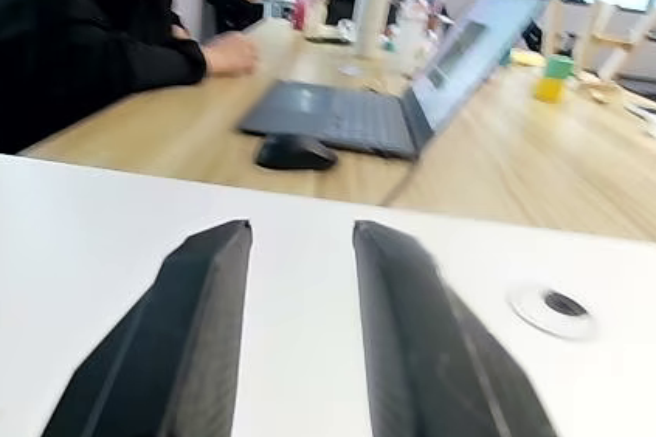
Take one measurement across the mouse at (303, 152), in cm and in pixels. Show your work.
Physical span ≈ 8.8 cm
Opposite edges: (258, 152), (334, 152)
Span in pixels = 334 - 258 = 76 px
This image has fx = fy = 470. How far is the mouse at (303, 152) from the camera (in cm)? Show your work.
Depth = focal length · physical span / span in pixels = 470 · 8.8 / 76 = 54.4 cm
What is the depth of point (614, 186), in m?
0.593
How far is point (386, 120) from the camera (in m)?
0.713
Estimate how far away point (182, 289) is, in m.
0.069
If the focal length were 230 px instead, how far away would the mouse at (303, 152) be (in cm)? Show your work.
Depth = focal length · physical span / span in pixels = 230 · 8.8 / 76 = 26.6 cm
